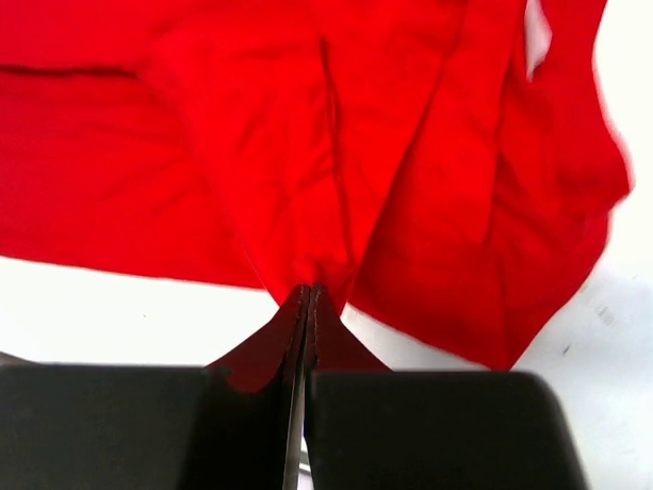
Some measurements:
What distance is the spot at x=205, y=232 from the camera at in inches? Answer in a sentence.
The camera is separated from the spot at x=205, y=232 by 10.5 in.
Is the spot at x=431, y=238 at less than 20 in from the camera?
Yes.
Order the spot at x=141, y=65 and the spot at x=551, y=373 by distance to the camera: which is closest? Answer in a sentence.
The spot at x=141, y=65 and the spot at x=551, y=373 differ in depth, and the closer of them is the spot at x=551, y=373.
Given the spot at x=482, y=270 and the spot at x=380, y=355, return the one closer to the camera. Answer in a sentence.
Of the spot at x=482, y=270 and the spot at x=380, y=355, the one in front from the camera's view is the spot at x=482, y=270.
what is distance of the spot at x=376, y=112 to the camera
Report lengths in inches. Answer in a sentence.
In camera coordinates, the spot at x=376, y=112 has a depth of 8.6 in.
